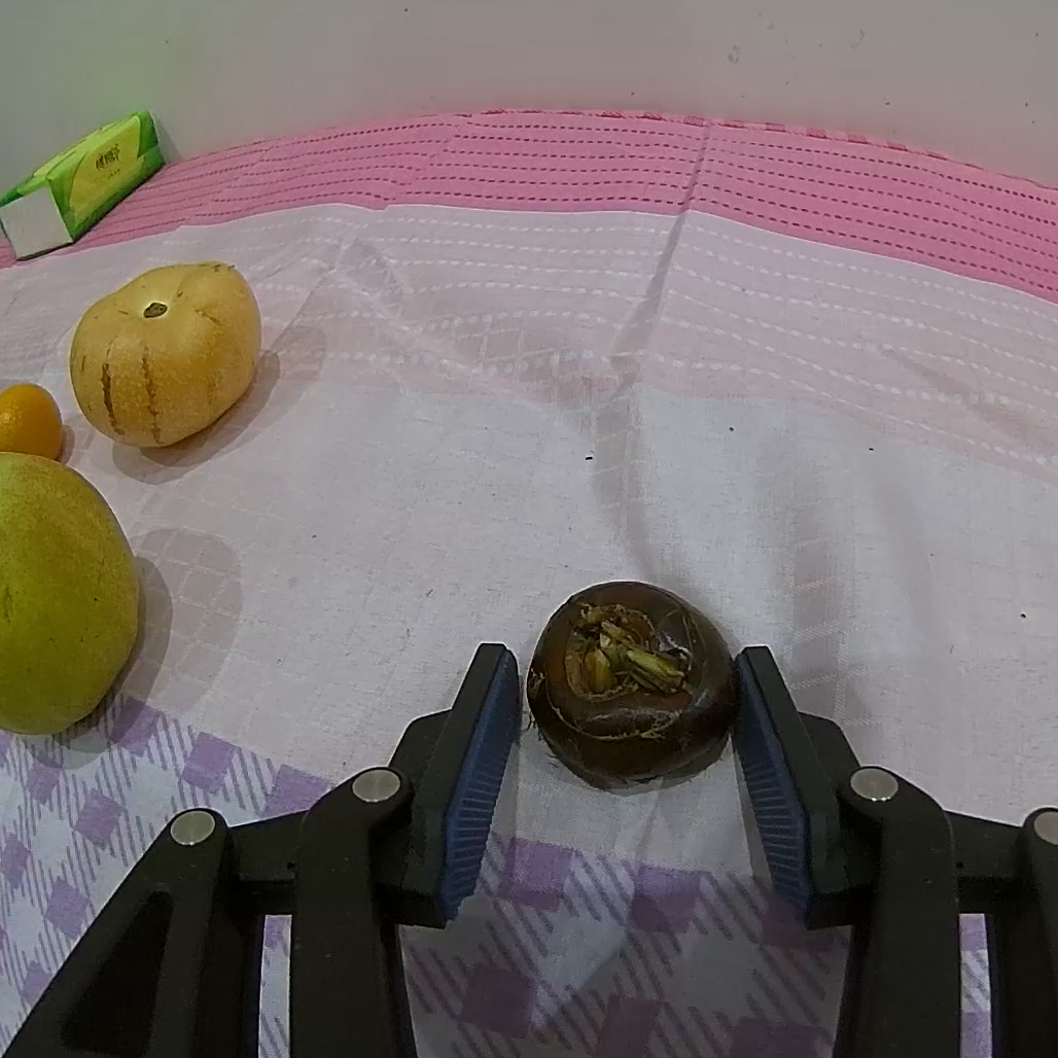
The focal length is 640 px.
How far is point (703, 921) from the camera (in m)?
0.093
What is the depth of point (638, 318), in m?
0.200
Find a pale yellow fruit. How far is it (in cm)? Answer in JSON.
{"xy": [165, 352], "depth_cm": 14.0}
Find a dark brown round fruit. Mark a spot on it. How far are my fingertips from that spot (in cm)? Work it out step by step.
Where the fingertips would meet: at (626, 682), depth ≈ 12.9 cm
Dark brown round fruit: at (628, 672), depth ≈ 10.4 cm
Forward = object depth - fingertip depth = 10.4 - 12.9 = -2.5 cm
Right of the fingertips ≈ 0.0 cm
Down from the fingertips ≈ -0.9 cm
Straight-line distance = √(forward² + right² + down²) = √((-2.5)² + 0.0² + (-0.9)²) = 2.7 cm
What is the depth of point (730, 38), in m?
0.300
